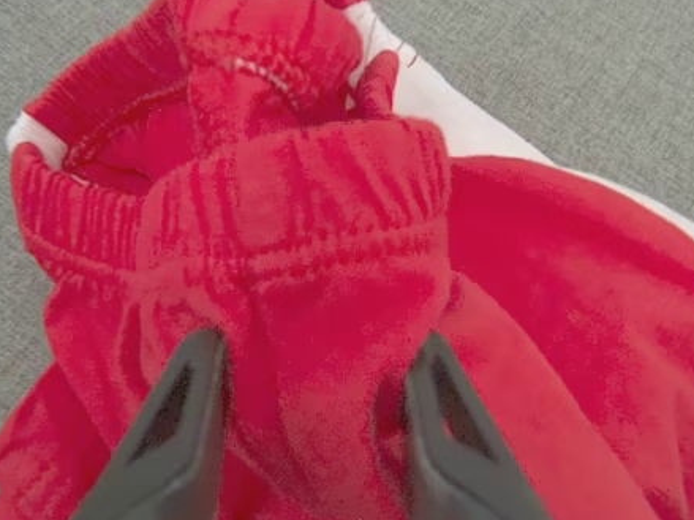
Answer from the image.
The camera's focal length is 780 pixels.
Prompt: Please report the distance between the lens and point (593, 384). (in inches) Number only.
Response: 6.0

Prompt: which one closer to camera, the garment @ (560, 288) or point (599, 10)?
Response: garment @ (560, 288)

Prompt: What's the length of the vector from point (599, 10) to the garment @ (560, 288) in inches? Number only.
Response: 4.9

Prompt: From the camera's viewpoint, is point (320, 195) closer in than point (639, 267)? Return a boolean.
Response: true

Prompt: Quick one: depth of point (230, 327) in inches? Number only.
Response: 4.1

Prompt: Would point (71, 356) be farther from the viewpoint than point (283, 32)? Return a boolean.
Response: true

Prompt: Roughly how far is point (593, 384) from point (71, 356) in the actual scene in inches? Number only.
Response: 4.0

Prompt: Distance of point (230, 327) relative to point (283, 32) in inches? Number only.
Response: 1.9

